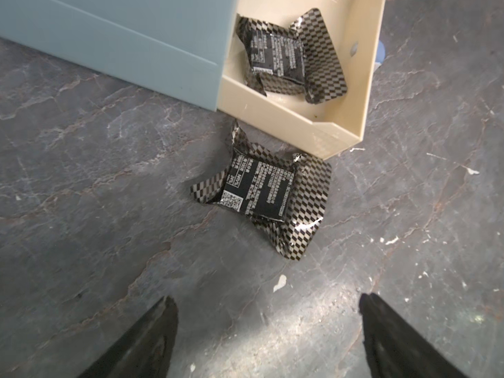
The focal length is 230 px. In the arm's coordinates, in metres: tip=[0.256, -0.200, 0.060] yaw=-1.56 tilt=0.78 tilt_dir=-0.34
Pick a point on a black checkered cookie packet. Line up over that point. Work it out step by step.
Black checkered cookie packet: pixel (289, 234)
Where the gripper would land: (240, 280)
Offset right in the image ≈ 0.029 m
Offset up in the image ≈ 0.026 m
Image right, in the arm's axes = (cos(yaw), sin(yaw)) = (cos(-1.56), sin(-1.56)) = (0.011, -1.000)
Image up, in the arm's axes = (-sin(yaw), cos(yaw)) = (1.000, 0.011)
Move = offset right × image right + offset up × image up = 0.029 × (0.011, -1.000) + 0.026 × (1.000, 0.011) = (0.026, -0.029) m
New position = tip + move = (0.256, -0.200) + (0.026, -0.029) = (0.282, -0.229) m
Distance to move = √(0.026² + (-0.029)²) = 0.039 m
Already lined up (within 0.02 m)? 0.039 ≥ 0.02, so no
